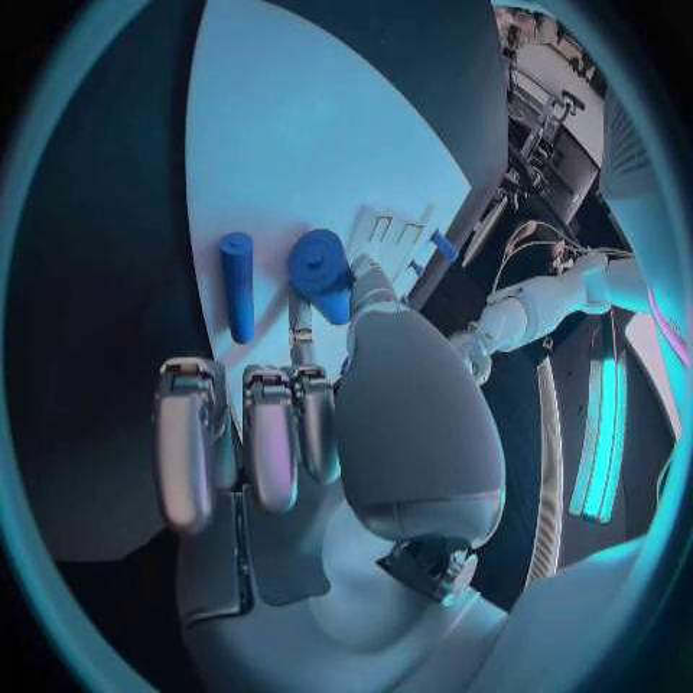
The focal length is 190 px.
Must the longer blue peg at (237, 285) go left or right to be in the horizontal centre of the picture?
=> Right.
For moving the board at (318, 132) to the longer blue peg at (237, 285), state the direction in the image: up or down.
=> Down.
Is the board at (318, 132) supposed to come closer to the camera or go farther from the camera to get to the short blue cylinder at (321, 270)?
=> Farther.
what's the camera-frame offset from the longer blue peg at (237, 285) to the short blue cylinder at (321, 270) (left/right, up/down, forward/back)? Report lengths in metres.
=> Right by 0.034 m / up by 0.013 m / forward by 0.030 m.
